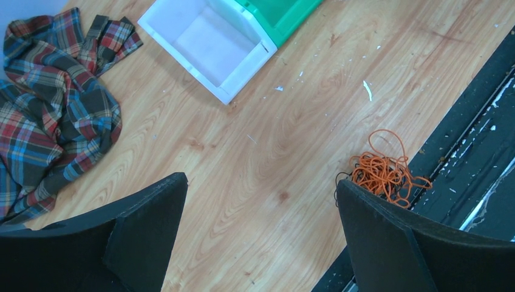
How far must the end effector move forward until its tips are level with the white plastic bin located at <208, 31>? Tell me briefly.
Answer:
370 millimeters.
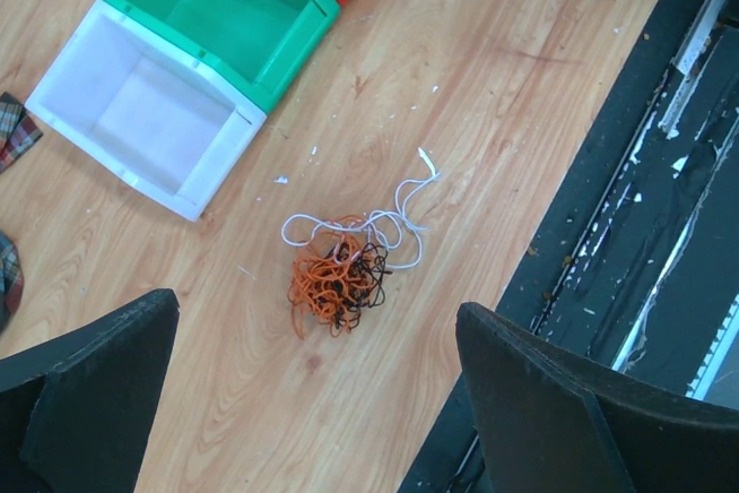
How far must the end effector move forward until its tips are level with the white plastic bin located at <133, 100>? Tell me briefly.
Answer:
354 millimeters.
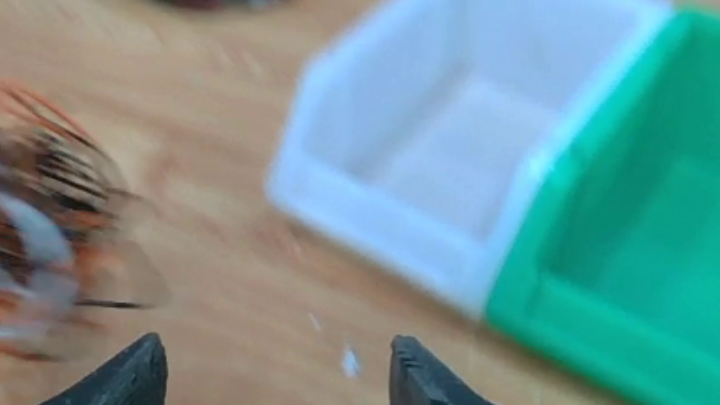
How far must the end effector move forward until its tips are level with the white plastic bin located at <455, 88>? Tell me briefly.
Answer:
281 millimeters.
